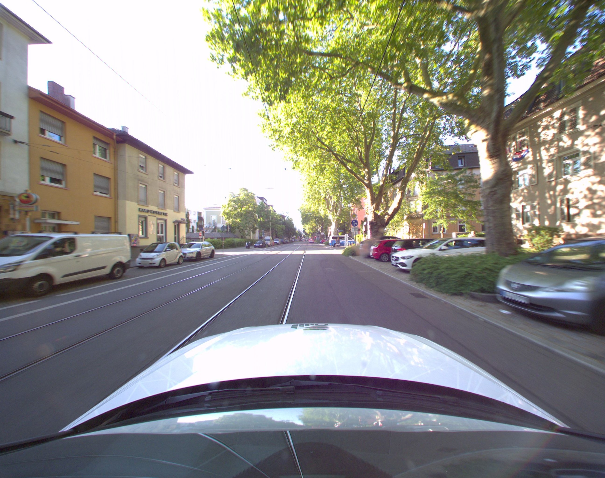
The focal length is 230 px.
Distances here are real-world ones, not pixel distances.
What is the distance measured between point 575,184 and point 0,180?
1312 inches

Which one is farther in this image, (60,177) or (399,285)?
(60,177)

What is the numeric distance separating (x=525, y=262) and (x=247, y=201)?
2019 inches

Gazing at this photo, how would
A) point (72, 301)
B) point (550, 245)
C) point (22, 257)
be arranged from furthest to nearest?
point (22, 257) → point (72, 301) → point (550, 245)

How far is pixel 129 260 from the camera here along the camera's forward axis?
35.7 ft

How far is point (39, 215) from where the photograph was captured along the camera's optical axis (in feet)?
43.5

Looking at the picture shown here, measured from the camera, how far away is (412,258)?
31.0 ft

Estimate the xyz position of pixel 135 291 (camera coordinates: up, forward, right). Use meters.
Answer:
(-1.70, 7.25, -5.46)

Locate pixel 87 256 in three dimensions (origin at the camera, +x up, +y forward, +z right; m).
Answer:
(-0.70, 8.68, -8.41)

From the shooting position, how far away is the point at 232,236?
4815 cm

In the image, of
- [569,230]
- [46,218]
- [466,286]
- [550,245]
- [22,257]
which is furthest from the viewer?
[569,230]

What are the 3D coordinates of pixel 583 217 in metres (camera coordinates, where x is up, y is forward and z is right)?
(1.26, 14.28, 17.44)

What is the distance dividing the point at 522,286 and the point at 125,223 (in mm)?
23911

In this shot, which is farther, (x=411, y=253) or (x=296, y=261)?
(x=296, y=261)

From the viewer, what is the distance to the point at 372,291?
21.7ft

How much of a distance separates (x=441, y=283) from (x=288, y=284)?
4662 mm

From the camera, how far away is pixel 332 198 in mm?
42631

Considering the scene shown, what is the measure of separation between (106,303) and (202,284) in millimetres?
2722

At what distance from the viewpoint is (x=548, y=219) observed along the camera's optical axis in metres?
16.4

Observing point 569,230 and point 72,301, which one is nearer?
point 72,301

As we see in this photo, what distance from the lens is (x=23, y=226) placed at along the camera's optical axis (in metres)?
12.5

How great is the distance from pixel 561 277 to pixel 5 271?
1325 centimetres

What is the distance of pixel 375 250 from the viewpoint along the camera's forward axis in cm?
1445
